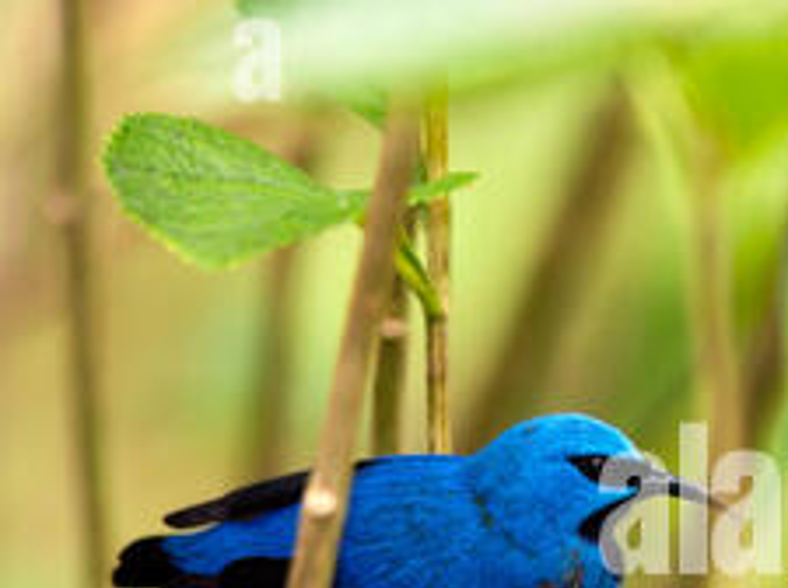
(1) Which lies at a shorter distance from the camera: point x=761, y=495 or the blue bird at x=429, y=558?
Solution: the blue bird at x=429, y=558
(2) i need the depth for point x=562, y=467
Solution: around 52.2 cm
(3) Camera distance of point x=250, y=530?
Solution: around 52.0 cm
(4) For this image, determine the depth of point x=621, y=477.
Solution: around 52.4 cm
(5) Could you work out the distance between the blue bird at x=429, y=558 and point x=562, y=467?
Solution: around 2.8 cm
